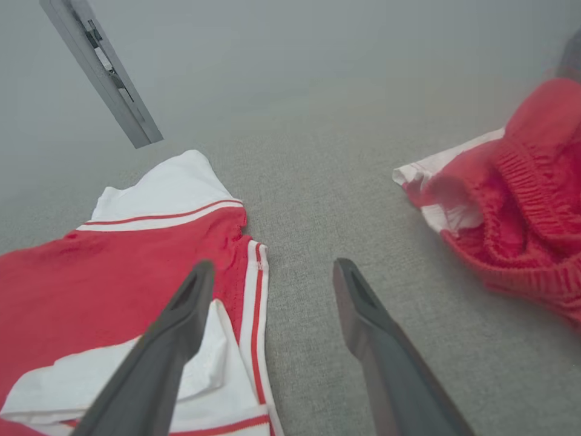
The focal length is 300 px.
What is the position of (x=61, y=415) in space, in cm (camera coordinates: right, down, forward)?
(-12.1, 10.5, 13.9)

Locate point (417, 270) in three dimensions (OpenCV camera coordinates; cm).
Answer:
(7.6, 3.2, 18.2)

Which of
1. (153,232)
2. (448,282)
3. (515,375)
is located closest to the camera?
(515,375)

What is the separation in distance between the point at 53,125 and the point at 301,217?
2.315ft

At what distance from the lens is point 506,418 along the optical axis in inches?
4.91

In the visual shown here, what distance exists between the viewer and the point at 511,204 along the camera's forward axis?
7.06 inches

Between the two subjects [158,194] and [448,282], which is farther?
[158,194]

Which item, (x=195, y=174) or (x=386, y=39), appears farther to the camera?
(x=386, y=39)

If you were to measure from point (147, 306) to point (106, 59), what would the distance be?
614mm

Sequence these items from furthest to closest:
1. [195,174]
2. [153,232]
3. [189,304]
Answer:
1. [195,174]
2. [153,232]
3. [189,304]

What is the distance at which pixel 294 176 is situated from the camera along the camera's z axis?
10.63 inches

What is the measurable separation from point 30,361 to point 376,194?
0.891ft

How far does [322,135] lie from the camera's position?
0.32 m

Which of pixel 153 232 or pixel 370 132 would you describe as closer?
pixel 153 232

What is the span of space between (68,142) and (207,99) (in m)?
0.34

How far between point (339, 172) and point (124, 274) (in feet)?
0.63

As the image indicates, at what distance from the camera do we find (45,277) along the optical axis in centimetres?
23.1

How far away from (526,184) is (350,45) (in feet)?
1.90

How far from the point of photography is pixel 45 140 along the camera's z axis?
0.66 metres

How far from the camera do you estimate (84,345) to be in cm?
17.9

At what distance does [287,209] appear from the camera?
23.8 centimetres

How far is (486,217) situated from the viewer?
0.16 m

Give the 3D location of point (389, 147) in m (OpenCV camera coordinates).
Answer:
(0.088, -0.063, 0.279)
